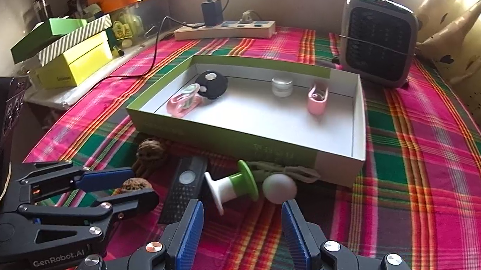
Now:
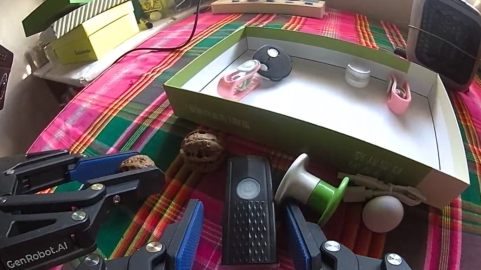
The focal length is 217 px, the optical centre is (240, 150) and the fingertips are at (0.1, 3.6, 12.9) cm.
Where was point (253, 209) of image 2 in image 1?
[186, 190]
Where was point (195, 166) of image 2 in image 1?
[146, 163]
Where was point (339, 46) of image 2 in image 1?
[270, 64]
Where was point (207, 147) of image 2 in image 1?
[152, 149]
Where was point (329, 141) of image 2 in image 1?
[240, 140]
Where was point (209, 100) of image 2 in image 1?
[160, 118]
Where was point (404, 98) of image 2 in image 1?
[320, 100]
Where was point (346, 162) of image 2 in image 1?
[251, 153]
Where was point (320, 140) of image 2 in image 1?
[235, 141]
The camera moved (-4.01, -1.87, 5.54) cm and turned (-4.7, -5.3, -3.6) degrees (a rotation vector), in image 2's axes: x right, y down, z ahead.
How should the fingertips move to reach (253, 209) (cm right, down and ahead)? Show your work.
Match in image 1: (186, 190)
Lens distortion: too large to triangulate
Depth by eye ≈ 10.7 cm
Right of the camera = (x - centre x) · depth / focal length = (253 - 240) · 10.7 / 217 = 0.6 cm
Down from the camera = (y - centre y) · depth / focal length = (209 - 150) · 10.7 / 217 = 2.9 cm
From the fingertips = (right, down, depth) - fingertips = (0.6, 2.9, 10.7) - (0.1, 3.6, 12.9) = (0.5, -0.7, -2.2) cm
If I closed now, would that point be between the fingertips? maybe
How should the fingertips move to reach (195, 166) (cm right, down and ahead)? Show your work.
Match in image 1: (146, 163)
Lens distortion: too large to triangulate
Depth by eye ≈ 13.9 cm
Right of the camera = (x - centre x) · depth / focal length = (195 - 240) · 13.9 / 217 = -2.9 cm
Down from the camera = (y - centre y) · depth / focal length = (166 - 150) · 13.9 / 217 = 1.0 cm
From the fingertips = (right, down, depth) - fingertips = (-2.9, 1.0, 13.9) - (0.1, 3.6, 12.9) = (-3.0, -2.6, 1.0) cm
If I closed now, would that point be between the fingertips? no
